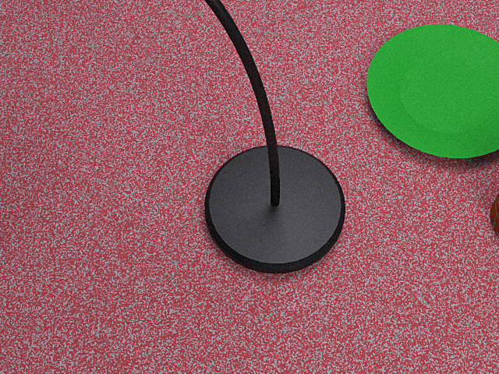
i need the depth for the plate at (438, 89)
No need to be exact. about 86 cm
i need the depth for pixel (422, 79)
No need to be exact. about 87 cm
i need the depth for pixel (12, 68)
No need to be exact. about 88 cm
